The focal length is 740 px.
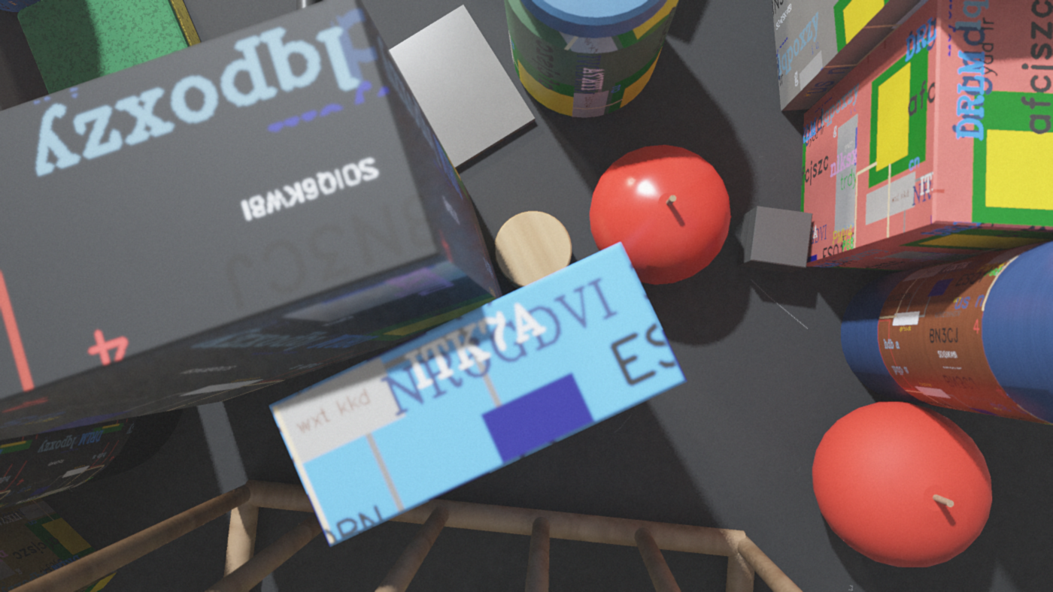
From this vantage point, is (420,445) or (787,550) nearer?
(420,445)

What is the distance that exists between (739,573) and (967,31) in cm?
23.3

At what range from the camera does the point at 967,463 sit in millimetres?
287

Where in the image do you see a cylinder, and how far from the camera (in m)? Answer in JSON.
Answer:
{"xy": [532, 248], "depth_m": 0.324}

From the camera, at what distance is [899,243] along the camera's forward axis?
0.268 meters

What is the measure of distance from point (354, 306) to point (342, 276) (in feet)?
0.108

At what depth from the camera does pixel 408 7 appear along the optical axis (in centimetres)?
36.7

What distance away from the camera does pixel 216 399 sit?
1.090 feet

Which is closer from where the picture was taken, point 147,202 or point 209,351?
point 147,202

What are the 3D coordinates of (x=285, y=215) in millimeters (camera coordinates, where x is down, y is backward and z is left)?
(-16, -150, 49)

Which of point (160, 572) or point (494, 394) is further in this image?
point (160, 572)

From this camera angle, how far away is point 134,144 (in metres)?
0.153

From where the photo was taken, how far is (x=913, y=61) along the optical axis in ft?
0.805

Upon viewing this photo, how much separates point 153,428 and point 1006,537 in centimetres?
39.3

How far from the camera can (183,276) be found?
0.150 metres

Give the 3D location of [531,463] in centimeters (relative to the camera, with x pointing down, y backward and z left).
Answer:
(7.9, -35.0, -0.2)

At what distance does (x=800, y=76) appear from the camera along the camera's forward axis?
0.326 meters

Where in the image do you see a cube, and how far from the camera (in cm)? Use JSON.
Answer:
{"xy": [775, 240], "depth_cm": 32.8}

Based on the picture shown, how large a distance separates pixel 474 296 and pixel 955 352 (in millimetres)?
164
